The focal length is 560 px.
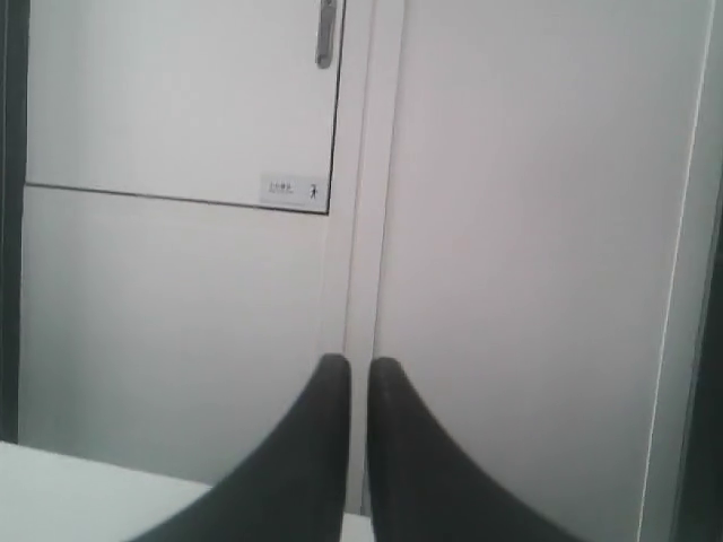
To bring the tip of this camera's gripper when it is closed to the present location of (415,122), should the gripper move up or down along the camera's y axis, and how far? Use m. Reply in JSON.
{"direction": "up", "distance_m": 0.236}

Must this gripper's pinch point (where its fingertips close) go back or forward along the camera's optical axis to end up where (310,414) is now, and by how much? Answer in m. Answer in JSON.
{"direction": "back", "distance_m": 0.032}

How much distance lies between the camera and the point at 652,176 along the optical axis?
858 mm

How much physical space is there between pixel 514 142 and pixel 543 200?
10.3 cm

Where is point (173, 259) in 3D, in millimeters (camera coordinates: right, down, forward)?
(-355, 22, 1062)

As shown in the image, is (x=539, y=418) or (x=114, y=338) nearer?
(x=539, y=418)

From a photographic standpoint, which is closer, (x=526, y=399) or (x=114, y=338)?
(x=526, y=399)

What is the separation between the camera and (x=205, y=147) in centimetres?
103.7

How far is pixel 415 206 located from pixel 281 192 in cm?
25.2

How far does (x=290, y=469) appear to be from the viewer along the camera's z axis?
2.80 inches

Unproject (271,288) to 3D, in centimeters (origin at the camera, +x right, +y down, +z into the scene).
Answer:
(-16.2, 7.6, 102.4)

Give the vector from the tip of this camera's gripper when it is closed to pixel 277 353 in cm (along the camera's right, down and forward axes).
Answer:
(-15.3, 16.6, 91.4)

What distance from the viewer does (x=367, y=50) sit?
908 mm

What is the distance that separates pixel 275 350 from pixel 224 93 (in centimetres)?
48.2

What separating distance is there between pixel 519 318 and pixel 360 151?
0.38 metres

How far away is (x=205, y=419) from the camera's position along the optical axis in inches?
42.30

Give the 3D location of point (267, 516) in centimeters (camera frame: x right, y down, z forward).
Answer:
(-1.0, 2.9, 6.0)

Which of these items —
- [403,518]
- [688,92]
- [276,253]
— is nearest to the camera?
[403,518]

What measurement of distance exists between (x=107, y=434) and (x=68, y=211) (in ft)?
1.47

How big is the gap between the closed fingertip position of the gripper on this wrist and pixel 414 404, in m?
0.04

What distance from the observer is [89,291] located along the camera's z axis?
1101 mm

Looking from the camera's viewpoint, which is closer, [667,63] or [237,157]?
[667,63]

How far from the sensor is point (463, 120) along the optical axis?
896mm

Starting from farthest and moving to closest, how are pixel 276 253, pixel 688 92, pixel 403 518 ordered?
pixel 276 253 → pixel 688 92 → pixel 403 518

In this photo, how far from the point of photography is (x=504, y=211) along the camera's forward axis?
0.90m

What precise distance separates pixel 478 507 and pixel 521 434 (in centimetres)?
94.9

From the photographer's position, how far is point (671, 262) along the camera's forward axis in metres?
0.86
